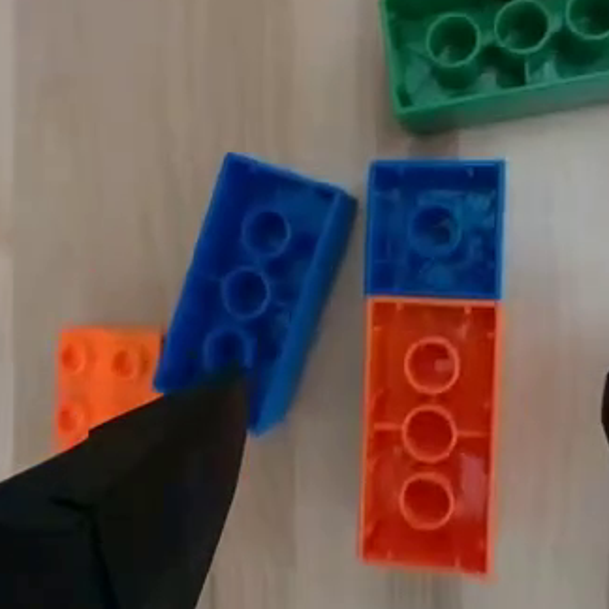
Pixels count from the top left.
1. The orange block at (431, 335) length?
6.3 centimetres
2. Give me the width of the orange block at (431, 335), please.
3.0 centimetres
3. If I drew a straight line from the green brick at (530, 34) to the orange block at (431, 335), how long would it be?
7.6 centimetres
